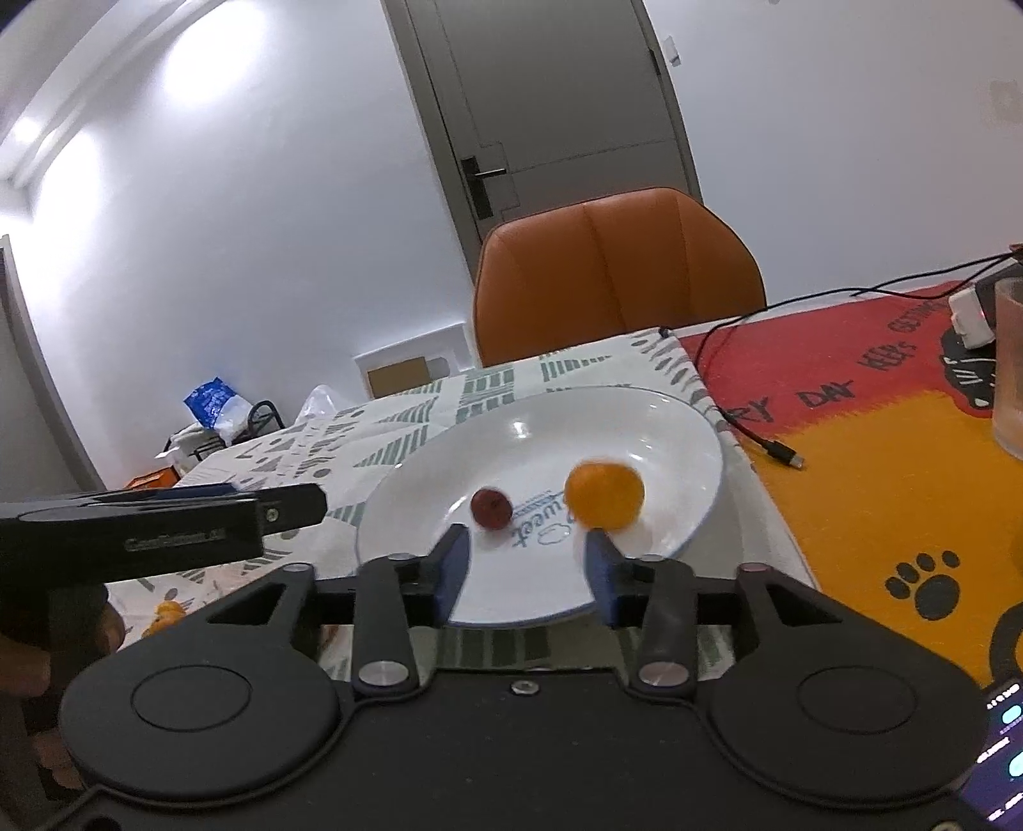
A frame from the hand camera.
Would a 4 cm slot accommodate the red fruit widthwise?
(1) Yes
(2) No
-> (1) Yes
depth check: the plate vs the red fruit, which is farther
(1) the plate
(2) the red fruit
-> (1) the plate
